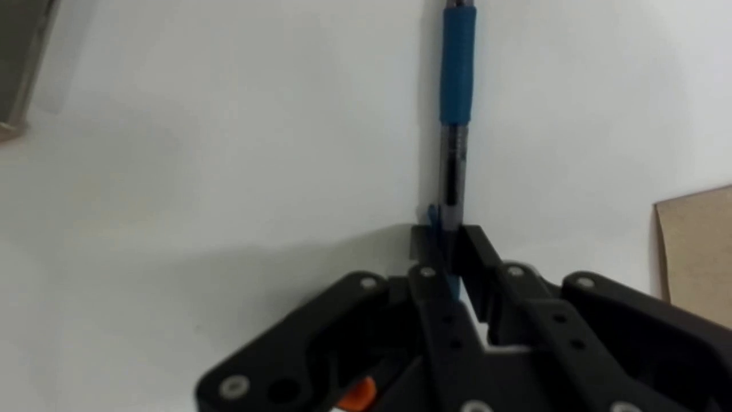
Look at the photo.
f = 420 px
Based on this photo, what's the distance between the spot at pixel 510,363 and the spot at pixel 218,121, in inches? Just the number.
5.1
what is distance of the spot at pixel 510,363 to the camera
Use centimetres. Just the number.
9.2
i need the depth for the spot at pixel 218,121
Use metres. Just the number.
0.161
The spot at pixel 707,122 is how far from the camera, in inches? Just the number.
6.5
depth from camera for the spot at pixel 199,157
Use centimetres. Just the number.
16.5
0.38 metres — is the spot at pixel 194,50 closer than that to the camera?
yes
